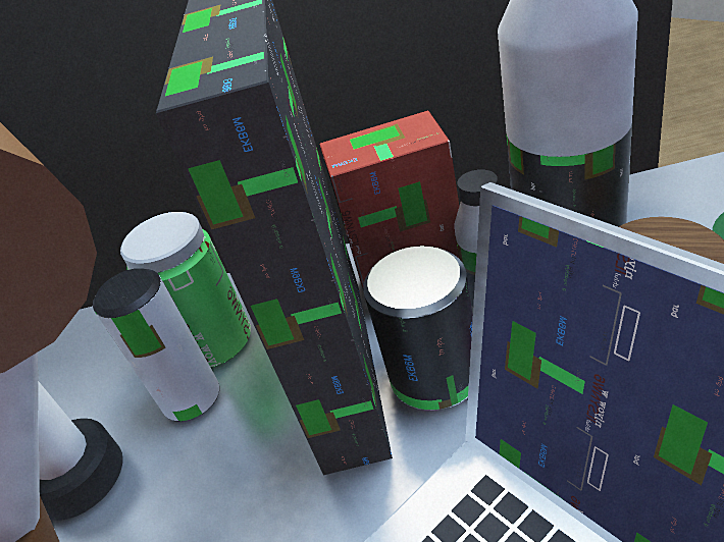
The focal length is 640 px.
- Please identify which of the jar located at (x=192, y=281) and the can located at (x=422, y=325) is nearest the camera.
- The can
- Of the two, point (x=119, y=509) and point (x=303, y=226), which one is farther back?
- Point (x=119, y=509)
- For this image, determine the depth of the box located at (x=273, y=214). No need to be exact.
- ~33 cm
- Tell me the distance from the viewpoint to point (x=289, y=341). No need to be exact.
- ~38 cm
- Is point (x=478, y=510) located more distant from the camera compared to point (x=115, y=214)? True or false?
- False
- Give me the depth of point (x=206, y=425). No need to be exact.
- ~53 cm
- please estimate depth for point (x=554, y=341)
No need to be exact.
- ~35 cm
